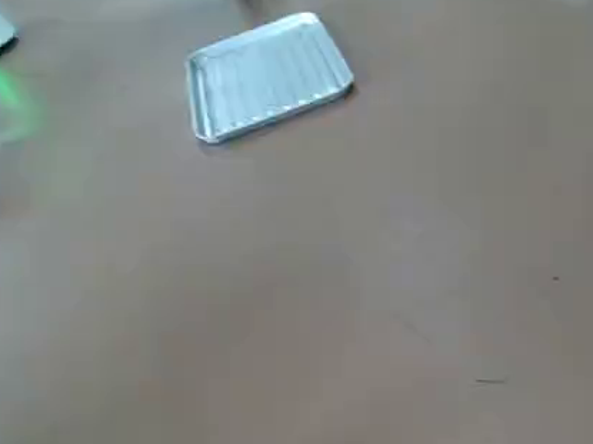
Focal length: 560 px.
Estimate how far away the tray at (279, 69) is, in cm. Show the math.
Actual size ≈ 20.1 cm
Edge pixels: (191, 102), (337, 49)
Size in the image = √((337 - 191)² + (102 - 49)²) = 155 px
Distance = focal length · actual size / size in the image = 560 · 20.1 / 155 = 72.6 cm
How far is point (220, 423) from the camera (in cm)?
39.9
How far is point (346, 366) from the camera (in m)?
0.41
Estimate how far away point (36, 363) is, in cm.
48.1
